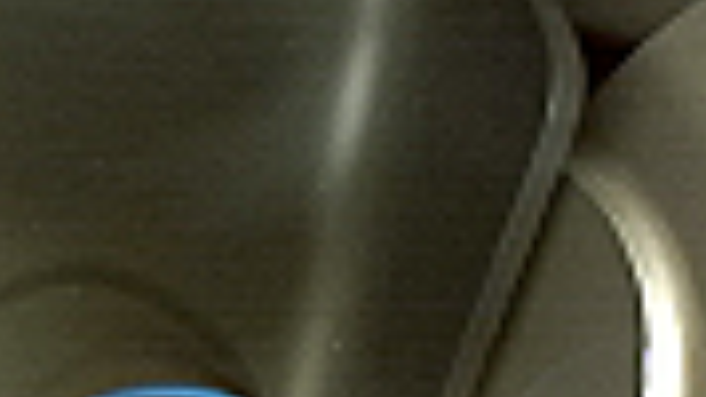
Q: Is pixel <202, 178> nearer than 9.9 centimeters to the camera or not? Answer yes or no.
A: no
Q: Let me know the depth of pixel <630, 154>. (Unit: centimeters)
A: 17.2 centimeters
Q: Is pixel <67, 242> nearer than 9 centimeters to the camera or not? Answer yes or no.
A: no
Q: Guess how far pixel <186, 170> is from the lens. (Unit: centimeters)
A: 17.5 centimeters
